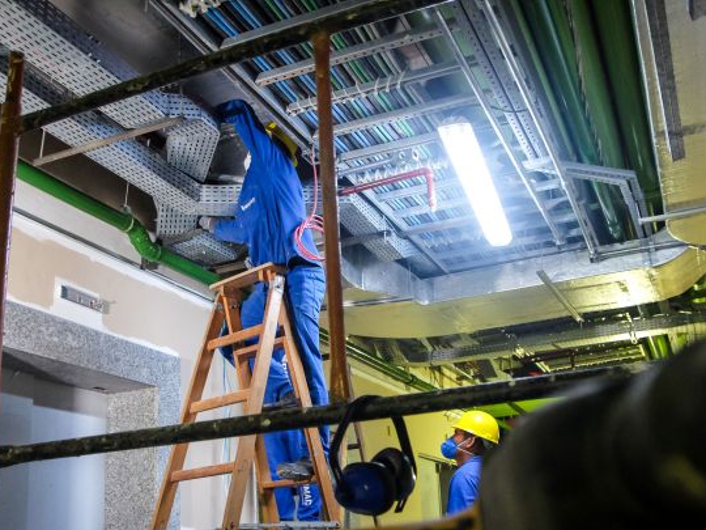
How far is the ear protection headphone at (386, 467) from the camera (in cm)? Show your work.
Opposite edges: (374, 395), (375, 520)
Physical size across the line of sight ~ 24.7 cm
Size in pixels = sqrt((375 - 374)**2 + (520 - 395)**2) = 125 px
Focal length ~ 660 px
Depth = focal length * physical size / size in pixels = 660 * 24.7 / 125 = 130.4 cm
